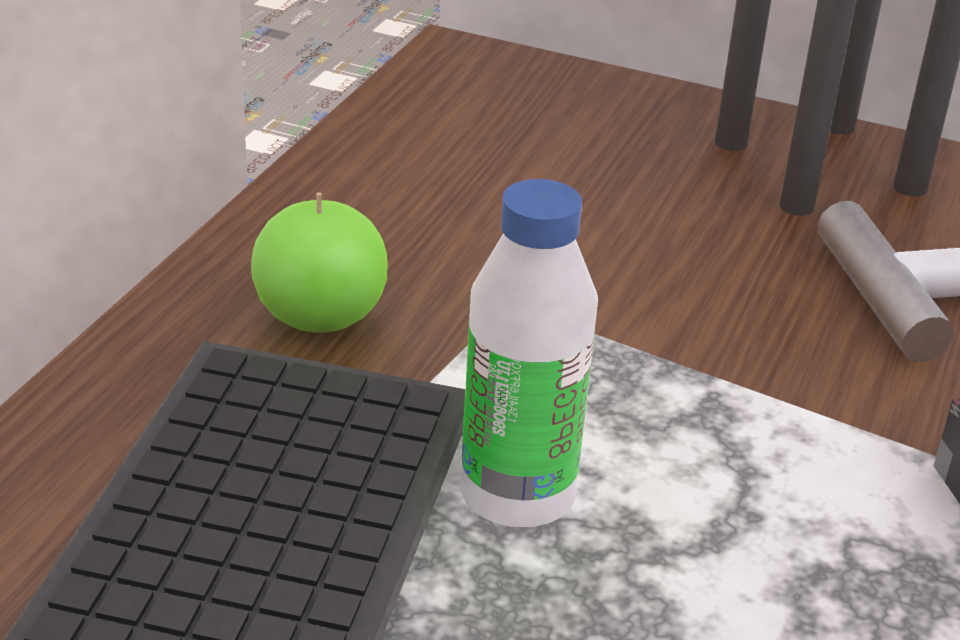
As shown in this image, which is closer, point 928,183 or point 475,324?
point 475,324

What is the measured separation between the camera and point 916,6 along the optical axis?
0.964 m

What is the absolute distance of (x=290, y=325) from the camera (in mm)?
741

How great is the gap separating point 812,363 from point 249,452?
280 millimetres

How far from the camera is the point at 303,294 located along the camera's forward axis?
718 mm

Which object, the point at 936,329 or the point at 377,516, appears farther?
the point at 936,329

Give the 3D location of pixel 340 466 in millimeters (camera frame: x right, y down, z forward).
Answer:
(-58, 61, 646)

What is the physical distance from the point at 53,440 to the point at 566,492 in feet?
0.741

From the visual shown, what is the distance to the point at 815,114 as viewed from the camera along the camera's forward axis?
0.832 metres

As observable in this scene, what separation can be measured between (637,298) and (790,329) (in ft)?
0.257

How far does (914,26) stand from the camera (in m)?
0.971

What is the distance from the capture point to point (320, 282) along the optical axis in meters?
0.716

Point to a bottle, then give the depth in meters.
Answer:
[528, 361], 0.597 meters

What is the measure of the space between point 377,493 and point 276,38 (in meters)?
2.213

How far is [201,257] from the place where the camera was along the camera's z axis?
803mm

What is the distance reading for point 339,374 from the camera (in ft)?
2.291

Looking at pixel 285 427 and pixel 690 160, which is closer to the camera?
pixel 285 427

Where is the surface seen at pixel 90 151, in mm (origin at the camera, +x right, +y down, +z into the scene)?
(-250, -108, 992)
